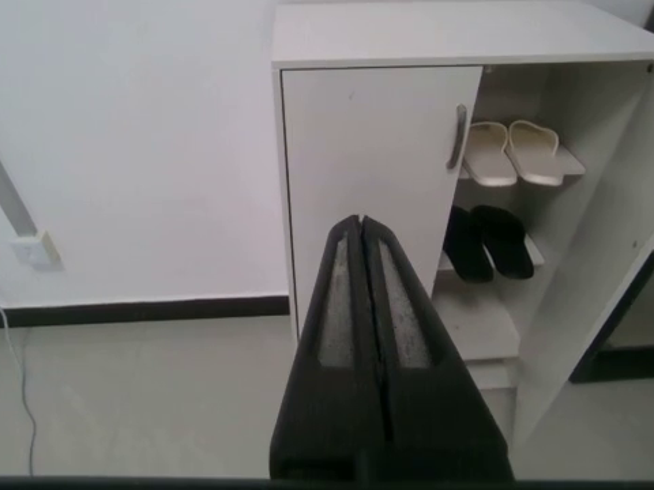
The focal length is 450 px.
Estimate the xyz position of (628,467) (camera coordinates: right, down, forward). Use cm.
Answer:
(66.9, 49.4, 97.8)

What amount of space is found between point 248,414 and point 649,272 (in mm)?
881

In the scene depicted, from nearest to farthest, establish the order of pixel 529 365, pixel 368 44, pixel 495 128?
pixel 368 44 → pixel 495 128 → pixel 529 365

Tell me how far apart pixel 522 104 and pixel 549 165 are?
0.749 feet

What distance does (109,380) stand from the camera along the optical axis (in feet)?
3.584

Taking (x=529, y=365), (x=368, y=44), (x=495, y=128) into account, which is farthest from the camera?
(x=529, y=365)

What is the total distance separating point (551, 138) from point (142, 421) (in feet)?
3.397

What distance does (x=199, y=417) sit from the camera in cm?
102.9

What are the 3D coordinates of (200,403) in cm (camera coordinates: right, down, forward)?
(-30.0, 37.8, 105.4)

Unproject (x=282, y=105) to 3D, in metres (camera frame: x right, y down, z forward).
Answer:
(-0.054, -0.171, 0.548)

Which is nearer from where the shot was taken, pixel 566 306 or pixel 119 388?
pixel 566 306

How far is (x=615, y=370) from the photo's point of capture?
109.6 cm

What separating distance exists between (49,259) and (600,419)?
4.427ft

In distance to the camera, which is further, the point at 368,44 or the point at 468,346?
the point at 468,346

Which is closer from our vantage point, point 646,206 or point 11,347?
point 646,206

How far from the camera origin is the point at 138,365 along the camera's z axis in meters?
1.122

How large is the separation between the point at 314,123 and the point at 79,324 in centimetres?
98.2

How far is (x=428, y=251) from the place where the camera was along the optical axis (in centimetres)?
75.4

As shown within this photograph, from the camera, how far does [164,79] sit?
809 millimetres

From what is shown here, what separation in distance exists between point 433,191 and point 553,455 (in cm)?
72.6

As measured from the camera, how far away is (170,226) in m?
1.021

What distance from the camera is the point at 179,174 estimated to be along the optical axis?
36.92 inches

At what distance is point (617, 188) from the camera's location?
26.92 inches
